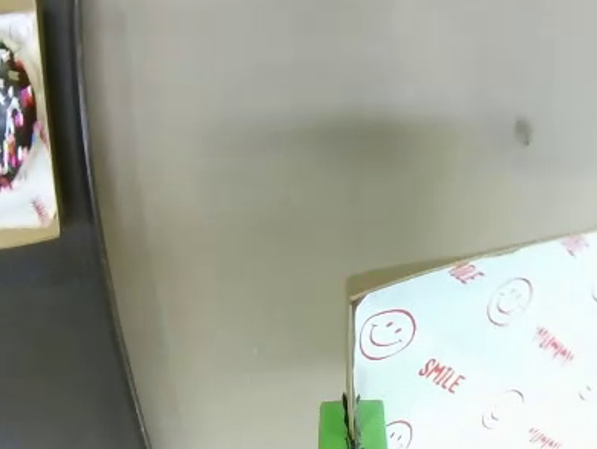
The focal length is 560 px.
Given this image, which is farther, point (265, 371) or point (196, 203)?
point (265, 371)

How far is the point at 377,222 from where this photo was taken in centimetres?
33.2

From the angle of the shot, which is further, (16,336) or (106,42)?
(16,336)

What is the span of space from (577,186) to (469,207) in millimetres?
76

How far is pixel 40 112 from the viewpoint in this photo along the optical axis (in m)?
0.282

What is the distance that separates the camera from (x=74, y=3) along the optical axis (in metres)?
0.275

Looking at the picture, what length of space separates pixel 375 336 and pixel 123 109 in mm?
231

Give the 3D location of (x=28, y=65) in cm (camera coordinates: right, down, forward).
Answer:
(-15.0, -8.8, 27.3)

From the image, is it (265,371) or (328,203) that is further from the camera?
(265,371)

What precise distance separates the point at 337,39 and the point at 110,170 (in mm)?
154

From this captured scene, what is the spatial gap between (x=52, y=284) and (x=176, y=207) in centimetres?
10.0

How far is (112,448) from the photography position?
0.375 meters

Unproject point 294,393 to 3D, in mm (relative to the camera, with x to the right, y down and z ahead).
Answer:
(-4, 113, 364)

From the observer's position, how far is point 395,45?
0.995ft

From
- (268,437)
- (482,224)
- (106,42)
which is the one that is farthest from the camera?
(268,437)

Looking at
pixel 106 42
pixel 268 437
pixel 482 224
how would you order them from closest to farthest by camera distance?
pixel 106 42
pixel 482 224
pixel 268 437

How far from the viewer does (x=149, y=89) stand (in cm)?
31.0

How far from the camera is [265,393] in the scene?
363 mm

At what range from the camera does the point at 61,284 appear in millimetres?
338

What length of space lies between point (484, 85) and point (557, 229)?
106 mm

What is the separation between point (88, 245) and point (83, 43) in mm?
123

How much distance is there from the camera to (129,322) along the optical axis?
1.147 feet

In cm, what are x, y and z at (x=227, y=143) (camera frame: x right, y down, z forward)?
(-4.2, -4.7, 31.9)
